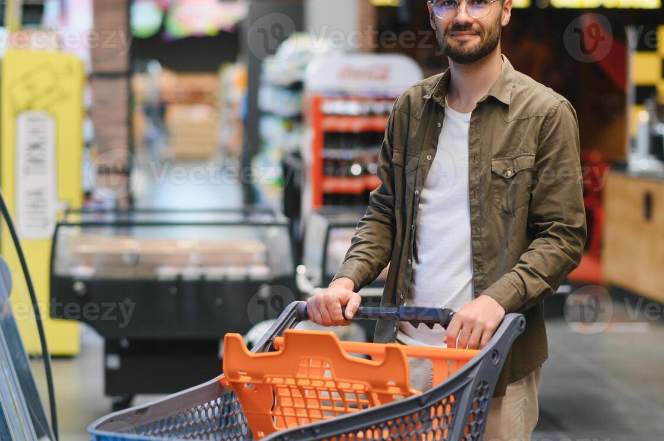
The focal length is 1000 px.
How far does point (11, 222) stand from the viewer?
10.2 feet

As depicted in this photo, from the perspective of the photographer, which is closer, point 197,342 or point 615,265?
point 197,342

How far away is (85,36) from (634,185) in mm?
4967

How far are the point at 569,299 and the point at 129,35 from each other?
179 inches

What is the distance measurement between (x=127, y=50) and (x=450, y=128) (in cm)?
758

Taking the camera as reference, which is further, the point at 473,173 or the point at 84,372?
the point at 84,372

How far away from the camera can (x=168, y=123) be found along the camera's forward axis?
116ft

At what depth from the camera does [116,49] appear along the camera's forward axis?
360 inches

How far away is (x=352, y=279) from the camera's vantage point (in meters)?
2.05

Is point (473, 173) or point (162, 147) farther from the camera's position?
point (162, 147)

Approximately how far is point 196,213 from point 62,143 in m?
1.47

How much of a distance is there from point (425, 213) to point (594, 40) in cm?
1535

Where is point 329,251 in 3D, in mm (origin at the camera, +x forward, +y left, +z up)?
(5355, 11, -164)

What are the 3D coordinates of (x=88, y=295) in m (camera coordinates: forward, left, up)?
(4.69, 1.15, -0.35)

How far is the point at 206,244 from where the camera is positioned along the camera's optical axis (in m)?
5.13

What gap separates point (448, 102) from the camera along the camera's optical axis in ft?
7.06

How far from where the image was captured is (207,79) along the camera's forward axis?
4030 cm

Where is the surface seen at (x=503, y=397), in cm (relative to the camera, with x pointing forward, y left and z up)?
(204, -35, -36)

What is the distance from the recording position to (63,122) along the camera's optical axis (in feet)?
21.3

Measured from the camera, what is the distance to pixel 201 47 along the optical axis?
1190 inches

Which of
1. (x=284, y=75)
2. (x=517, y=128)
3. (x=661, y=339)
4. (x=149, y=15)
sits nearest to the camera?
(x=517, y=128)

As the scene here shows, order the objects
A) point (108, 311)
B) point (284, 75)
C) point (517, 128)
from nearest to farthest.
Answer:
point (517, 128) → point (108, 311) → point (284, 75)

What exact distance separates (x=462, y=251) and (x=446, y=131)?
256mm
